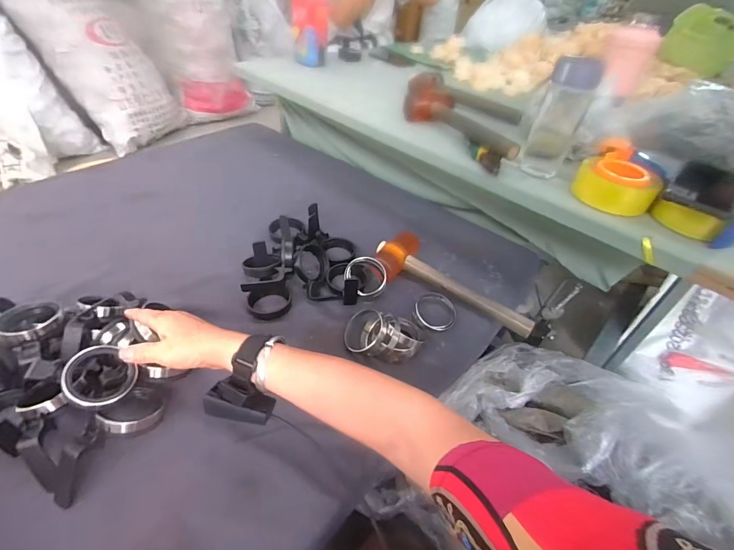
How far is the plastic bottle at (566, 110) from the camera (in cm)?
54.9
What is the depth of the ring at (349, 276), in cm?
61.1
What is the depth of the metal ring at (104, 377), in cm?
41.8
